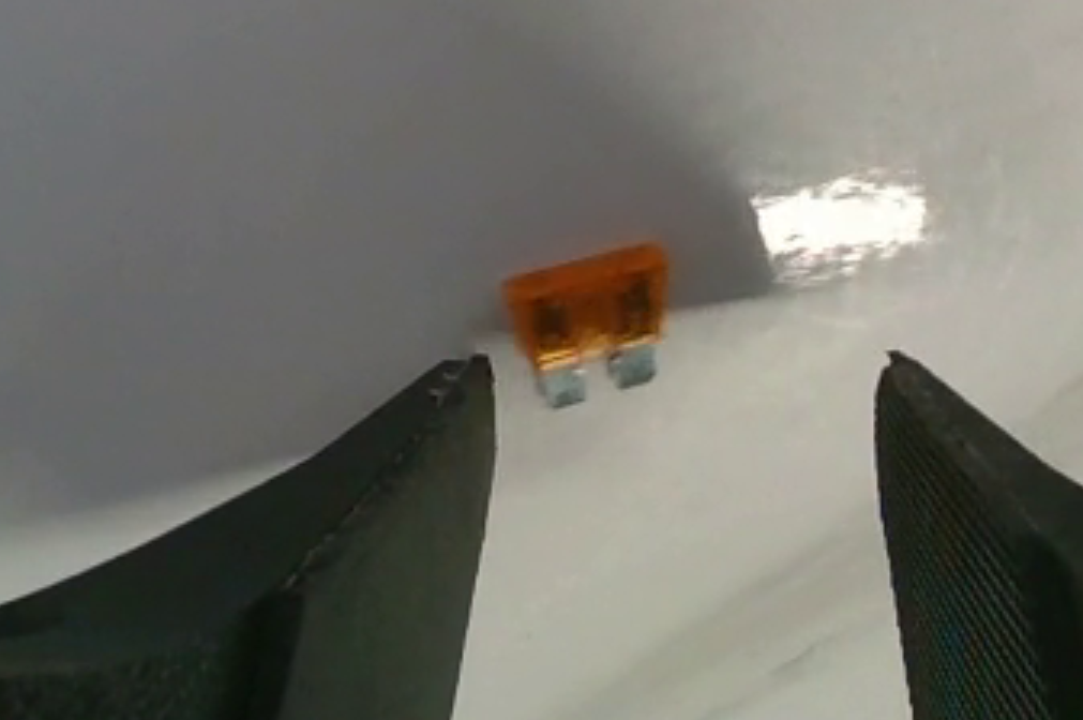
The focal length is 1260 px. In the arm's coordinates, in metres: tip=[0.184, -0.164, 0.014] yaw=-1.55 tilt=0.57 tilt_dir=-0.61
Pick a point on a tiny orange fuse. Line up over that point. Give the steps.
Tiny orange fuse: at (592, 310)
Going straight down, the gripper lands at: (621, 361)
Error right in the image ≈ -0.003 m
Error up in the image ≈ 0.007 m
Image right, in the arm's axes = (cos(yaw), sin(yaw)) = (cos(-1.55), sin(-1.55)) = (0.021, -1.000)
Image up, in the arm's axes = (-sin(yaw), cos(yaw)) = (1.000, 0.021)
Move = error right * image right + error up * image up = -0.003 * (0.021, -1.000) + 0.007 * (1.000, 0.021) = (0.007, 0.003) m
New position = tip + move = (0.184, -0.164) + (0.007, 0.003) = (0.191, -0.161) m
Length of the move = sqrt(0.007^2 + 0.003^2) = 0.008 m
Already lined up (within 0.02 m)? 0.008 < 0.02, so yes
